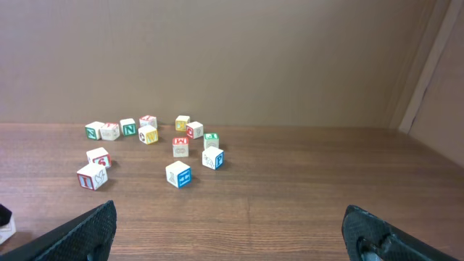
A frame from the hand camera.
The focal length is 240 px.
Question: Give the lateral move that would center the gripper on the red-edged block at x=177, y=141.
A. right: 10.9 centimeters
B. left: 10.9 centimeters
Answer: B

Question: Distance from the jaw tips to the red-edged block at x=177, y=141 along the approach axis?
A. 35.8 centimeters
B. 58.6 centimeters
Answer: A

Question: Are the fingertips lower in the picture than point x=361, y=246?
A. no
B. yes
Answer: A

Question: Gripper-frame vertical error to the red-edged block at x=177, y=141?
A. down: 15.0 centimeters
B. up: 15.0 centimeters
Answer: A

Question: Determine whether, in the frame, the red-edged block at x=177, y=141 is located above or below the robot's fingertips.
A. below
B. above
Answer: B

